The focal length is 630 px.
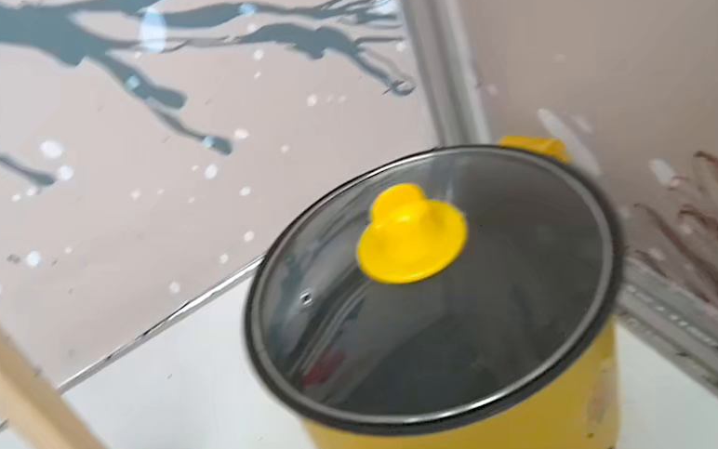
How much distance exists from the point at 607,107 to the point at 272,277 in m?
0.236

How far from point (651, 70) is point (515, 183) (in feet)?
0.362

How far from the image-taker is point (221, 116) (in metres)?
0.520

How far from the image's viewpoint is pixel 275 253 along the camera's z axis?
0.331 meters

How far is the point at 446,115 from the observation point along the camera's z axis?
0.579m

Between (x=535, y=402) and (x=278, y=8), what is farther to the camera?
(x=278, y=8)

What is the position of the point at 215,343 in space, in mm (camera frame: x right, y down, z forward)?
(-114, 88, 487)

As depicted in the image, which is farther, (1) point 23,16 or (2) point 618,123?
(1) point 23,16

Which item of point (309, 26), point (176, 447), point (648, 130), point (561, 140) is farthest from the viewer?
point (309, 26)

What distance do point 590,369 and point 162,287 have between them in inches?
15.90

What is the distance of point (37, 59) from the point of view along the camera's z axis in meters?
0.445

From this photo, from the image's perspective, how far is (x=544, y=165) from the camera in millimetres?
312

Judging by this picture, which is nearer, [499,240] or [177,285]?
[499,240]

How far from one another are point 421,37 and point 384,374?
14.29 inches

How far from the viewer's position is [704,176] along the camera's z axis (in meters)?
0.359

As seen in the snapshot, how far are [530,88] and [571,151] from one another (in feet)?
0.172

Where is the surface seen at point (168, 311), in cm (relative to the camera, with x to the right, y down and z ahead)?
(-17.5, 7.5, 56.3)

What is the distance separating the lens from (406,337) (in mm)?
253

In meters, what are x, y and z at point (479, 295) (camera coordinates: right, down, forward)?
(0.048, 0.027, 0.258)

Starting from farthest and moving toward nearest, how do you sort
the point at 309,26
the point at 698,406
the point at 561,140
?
the point at 309,26, the point at 561,140, the point at 698,406

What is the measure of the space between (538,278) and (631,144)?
0.187 meters

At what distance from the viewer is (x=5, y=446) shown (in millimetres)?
473

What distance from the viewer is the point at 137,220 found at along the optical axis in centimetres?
52.1
